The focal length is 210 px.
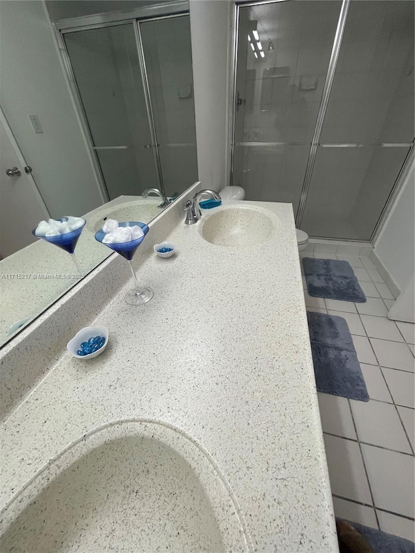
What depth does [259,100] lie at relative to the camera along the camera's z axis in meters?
2.09

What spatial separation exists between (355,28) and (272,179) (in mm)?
1217

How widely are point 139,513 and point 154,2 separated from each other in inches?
61.4

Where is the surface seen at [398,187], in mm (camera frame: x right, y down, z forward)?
(1799, -837, 2014)

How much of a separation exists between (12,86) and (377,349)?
200 cm

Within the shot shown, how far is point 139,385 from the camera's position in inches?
17.6

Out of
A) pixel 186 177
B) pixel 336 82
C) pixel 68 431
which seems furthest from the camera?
pixel 336 82

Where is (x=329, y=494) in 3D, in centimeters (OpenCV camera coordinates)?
(18, 32, 31)

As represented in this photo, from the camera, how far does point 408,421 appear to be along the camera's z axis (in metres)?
1.07

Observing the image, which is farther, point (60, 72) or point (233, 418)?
point (60, 72)

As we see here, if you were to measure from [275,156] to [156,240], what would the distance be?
6.61 ft

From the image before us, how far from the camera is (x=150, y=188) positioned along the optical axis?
96 centimetres

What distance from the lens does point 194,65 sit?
3.60ft

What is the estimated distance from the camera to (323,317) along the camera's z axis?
1.64m

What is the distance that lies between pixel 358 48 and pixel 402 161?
992 mm

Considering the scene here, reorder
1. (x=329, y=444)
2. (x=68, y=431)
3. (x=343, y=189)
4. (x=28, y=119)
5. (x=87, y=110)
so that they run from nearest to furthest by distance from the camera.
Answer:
(x=68, y=431) < (x=28, y=119) < (x=87, y=110) < (x=329, y=444) < (x=343, y=189)

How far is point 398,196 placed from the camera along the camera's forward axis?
6.68 ft

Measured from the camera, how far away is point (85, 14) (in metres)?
0.61

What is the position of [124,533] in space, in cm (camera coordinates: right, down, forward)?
(-14, 43, 36)

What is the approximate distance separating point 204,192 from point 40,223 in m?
0.79

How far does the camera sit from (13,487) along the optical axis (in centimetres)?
33

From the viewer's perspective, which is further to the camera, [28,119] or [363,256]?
[363,256]
